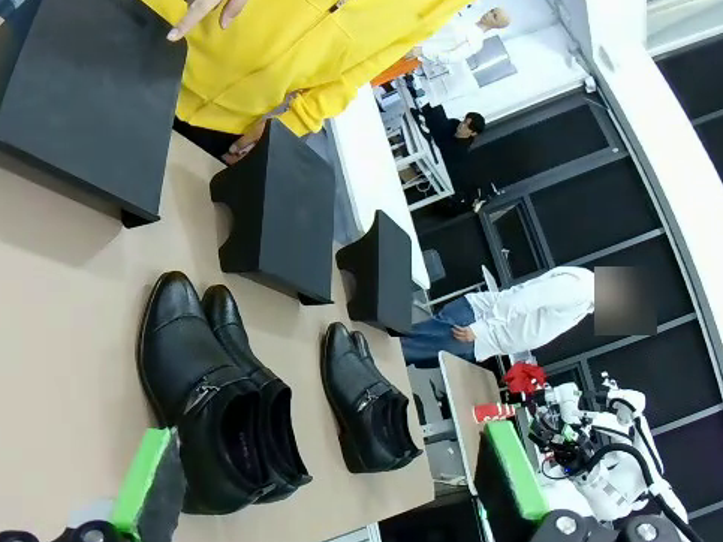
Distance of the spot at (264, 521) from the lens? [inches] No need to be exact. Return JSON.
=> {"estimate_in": 24}
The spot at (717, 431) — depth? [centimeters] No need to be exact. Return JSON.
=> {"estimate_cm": 323}
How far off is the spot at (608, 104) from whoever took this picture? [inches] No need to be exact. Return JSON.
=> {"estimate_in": 159}
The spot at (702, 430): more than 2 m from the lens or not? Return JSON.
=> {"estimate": true}
